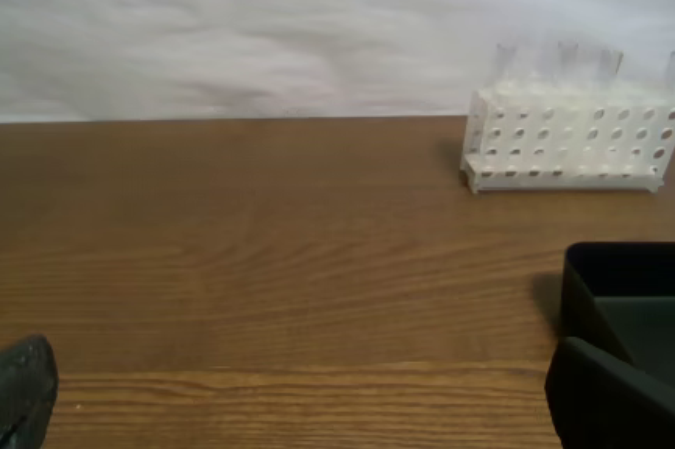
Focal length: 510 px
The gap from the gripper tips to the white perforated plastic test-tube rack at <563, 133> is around 17.3 inches.
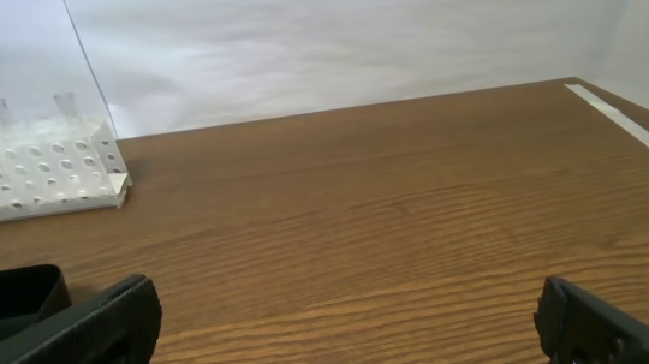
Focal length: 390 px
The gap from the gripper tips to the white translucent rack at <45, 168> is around 17.6 inches.
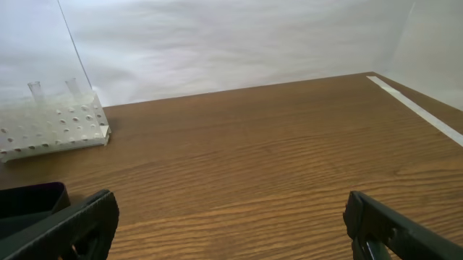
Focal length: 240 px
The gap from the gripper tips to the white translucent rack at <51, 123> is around 17.6 inches.
